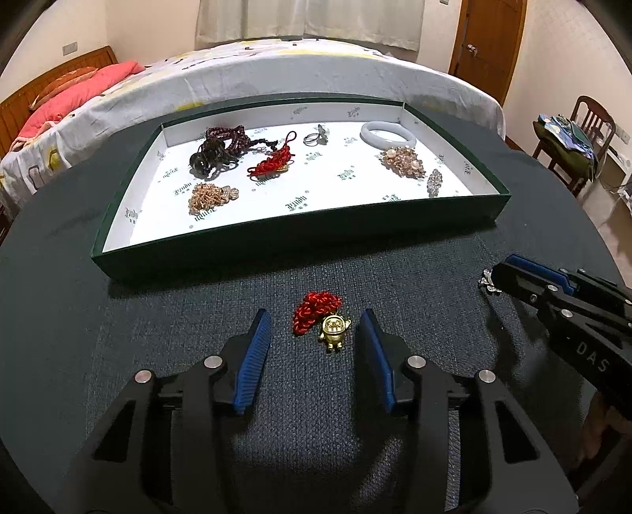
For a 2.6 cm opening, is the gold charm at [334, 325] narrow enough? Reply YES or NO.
YES

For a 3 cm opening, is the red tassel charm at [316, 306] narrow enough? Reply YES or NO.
YES

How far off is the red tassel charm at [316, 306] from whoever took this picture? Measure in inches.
4.8 in, roughly.

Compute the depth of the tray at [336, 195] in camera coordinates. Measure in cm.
It's roughly 19.1 cm from the lens.

